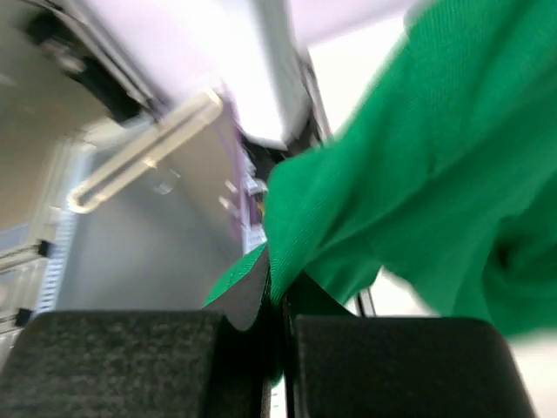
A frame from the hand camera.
Of the two, point (331, 348) and point (171, 256), which one is farther back? Point (171, 256)
Which is nearer to us in this shot, point (144, 225) or point (374, 285)? Point (374, 285)
Of the two, point (83, 236) and point (181, 284), which one is farther back? Point (83, 236)
Quick one: depth of point (328, 80)? Measure in inches. 21.7 in
Q: distance between point (181, 284) and point (331, 348)? Measure in inches. 17.9 in
